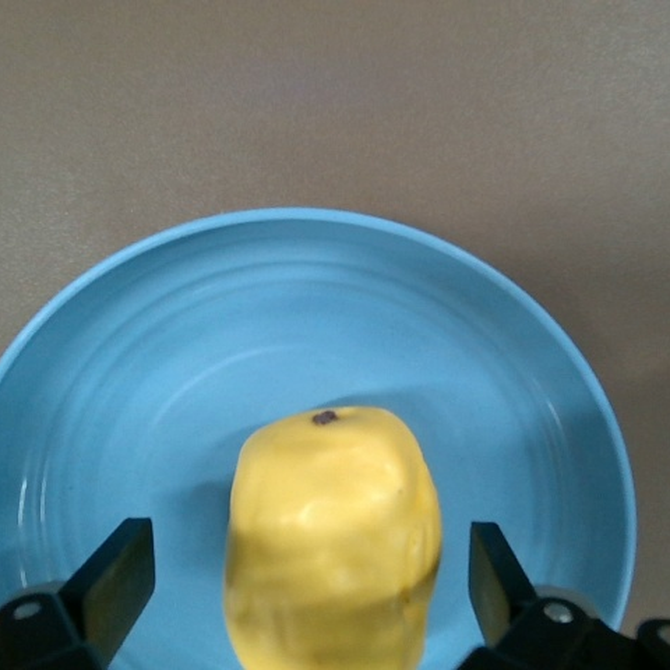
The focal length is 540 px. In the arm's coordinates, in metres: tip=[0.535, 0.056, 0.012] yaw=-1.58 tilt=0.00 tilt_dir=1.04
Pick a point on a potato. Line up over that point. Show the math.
Potato: pixel (334, 538)
Going straight down, the gripper lands at: (316, 533)
Gap right in the picture: about 0.007 m
Gap up in the picture: about 0.014 m
Picture right, in the arm's axes = (cos(yaw), sin(yaw)) = (cos(-1.58), sin(-1.58)) = (-0.009, -1.000)
Picture up, in the arm's axes = (-sin(yaw), cos(yaw)) = (1.000, -0.009)
Move = gap right * picture right + gap up * picture up = 0.007 * (-0.009, -1.000) + 0.014 * (1.000, -0.009) = (0.014, -0.007) m
New position = tip + move = (0.535, 0.056) + (0.014, -0.007) = (0.549, 0.049) m
Length of the move = sqrt(0.014^2 + (-0.007)^2) = 0.016 m
Lined up before moving (within 0.02 m)? 0.016 < 0.02, so yes
